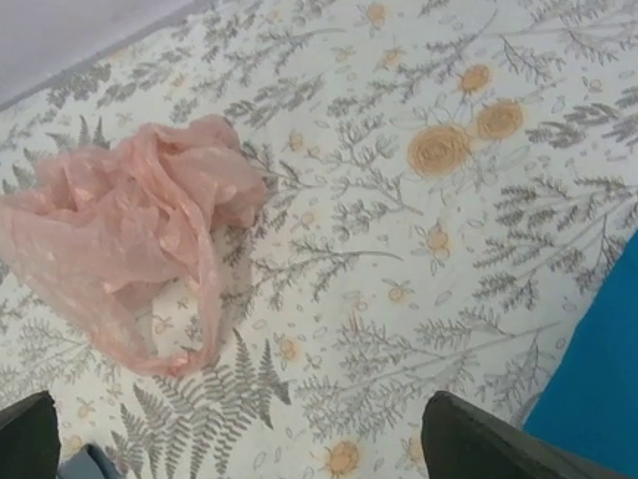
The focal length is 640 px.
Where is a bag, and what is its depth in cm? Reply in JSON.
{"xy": [100, 234], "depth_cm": 39.8}
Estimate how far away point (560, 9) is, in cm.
40.6
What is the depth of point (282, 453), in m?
0.399
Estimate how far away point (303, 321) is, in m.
0.422
